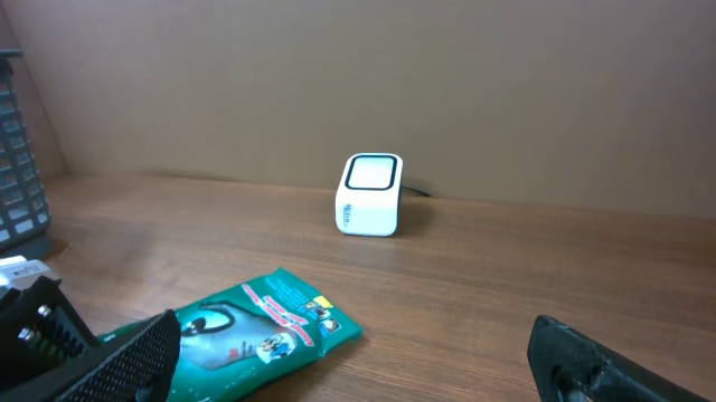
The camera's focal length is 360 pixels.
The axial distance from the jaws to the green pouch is 18.0 cm.
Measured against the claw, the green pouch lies left.
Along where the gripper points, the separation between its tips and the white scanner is 41.3 cm.
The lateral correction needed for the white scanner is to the right.
